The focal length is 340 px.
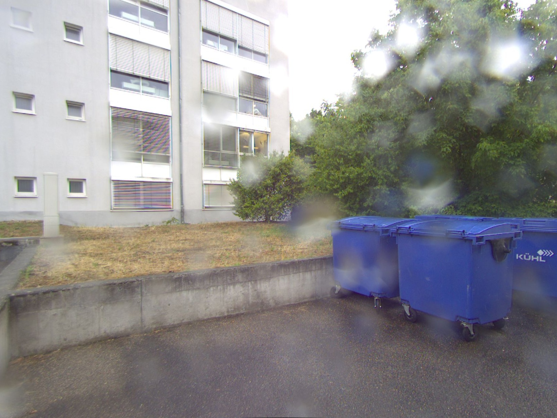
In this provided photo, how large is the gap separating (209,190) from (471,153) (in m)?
13.0

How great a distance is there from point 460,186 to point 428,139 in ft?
9.18

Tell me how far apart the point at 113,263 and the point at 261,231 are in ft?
17.6

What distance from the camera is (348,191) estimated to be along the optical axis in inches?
434

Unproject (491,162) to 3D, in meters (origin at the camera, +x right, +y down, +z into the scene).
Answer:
(6.02, -1.28, 9.61)

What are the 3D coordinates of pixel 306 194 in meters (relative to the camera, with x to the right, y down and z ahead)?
(1.07, -0.51, 12.89)

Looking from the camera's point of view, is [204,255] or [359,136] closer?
[204,255]

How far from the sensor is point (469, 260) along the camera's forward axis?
3789 millimetres

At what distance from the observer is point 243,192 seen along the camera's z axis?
15838mm

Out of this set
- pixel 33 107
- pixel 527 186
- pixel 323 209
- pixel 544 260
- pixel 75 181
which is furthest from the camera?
pixel 75 181

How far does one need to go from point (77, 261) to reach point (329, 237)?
4.07 meters

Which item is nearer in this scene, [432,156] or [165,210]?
[432,156]

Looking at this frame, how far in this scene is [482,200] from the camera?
29.4 feet

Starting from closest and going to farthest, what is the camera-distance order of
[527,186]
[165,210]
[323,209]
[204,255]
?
[204,255]
[527,186]
[323,209]
[165,210]

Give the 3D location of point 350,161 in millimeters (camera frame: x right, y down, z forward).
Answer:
(2212, -1399, 10564)

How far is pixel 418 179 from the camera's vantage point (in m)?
8.96

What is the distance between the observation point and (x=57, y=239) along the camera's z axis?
8.52 m

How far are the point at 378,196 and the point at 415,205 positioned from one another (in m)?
1.07

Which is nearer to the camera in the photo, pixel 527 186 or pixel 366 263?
pixel 366 263

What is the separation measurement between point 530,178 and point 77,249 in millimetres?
11798

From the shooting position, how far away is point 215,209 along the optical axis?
60.5 feet

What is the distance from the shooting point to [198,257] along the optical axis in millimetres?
5896

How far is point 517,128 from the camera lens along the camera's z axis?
30.1 ft
